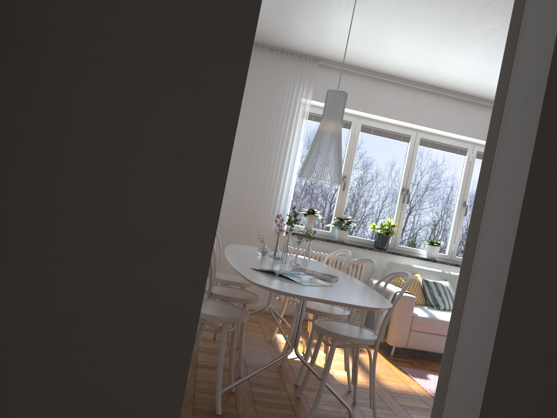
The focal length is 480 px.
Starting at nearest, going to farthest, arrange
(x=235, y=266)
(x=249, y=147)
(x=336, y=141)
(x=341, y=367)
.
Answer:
(x=235, y=266)
(x=336, y=141)
(x=341, y=367)
(x=249, y=147)

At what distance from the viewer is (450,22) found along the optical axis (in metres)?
3.92

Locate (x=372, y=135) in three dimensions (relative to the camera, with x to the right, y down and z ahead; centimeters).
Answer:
(114, -100, 585)

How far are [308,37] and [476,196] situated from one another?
4.37 meters

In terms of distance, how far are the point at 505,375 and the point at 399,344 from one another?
396cm

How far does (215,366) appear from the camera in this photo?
3.33 metres

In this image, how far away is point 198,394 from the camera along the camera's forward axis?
2.79 m

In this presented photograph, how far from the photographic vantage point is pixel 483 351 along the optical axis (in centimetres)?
77

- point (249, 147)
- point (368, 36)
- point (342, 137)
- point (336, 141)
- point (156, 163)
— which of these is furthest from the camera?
point (342, 137)

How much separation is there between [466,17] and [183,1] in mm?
3721

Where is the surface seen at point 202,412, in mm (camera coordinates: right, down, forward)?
(-404, 1037, 2568)

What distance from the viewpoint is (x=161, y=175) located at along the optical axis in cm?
67

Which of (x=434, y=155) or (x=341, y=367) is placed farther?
(x=434, y=155)

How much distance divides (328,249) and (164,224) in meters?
4.95

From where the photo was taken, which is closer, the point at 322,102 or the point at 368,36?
the point at 368,36

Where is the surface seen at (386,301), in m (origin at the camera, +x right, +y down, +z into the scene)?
(0.57, 0.44, 2.53)

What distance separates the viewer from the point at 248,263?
3.01 m

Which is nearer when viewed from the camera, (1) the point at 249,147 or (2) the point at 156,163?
(2) the point at 156,163

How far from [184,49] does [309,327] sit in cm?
389

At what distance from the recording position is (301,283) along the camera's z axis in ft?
8.31

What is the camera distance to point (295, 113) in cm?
538

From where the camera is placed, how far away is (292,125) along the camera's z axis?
538 cm

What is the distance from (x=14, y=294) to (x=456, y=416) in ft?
2.32
